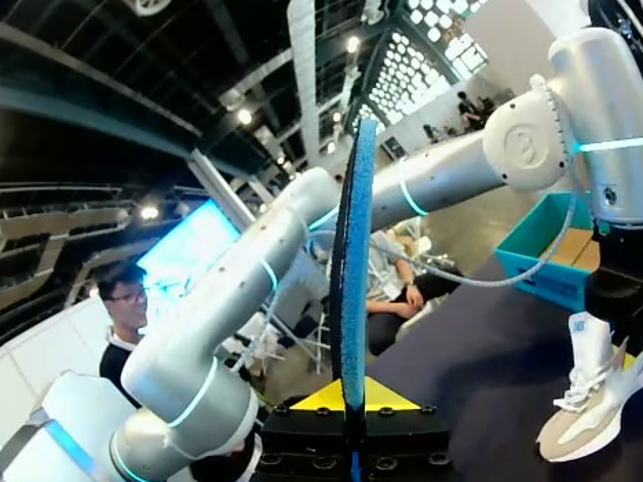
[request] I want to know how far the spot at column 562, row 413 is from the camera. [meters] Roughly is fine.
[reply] 0.22m.
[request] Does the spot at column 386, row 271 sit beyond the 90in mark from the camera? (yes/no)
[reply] No.
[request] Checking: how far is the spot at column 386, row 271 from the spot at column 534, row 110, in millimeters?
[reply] 1736mm.
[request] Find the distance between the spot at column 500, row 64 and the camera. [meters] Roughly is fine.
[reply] 4.30m.
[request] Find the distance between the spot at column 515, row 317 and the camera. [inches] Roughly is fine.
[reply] 24in.
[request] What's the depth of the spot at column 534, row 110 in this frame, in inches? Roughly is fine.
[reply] 8in.
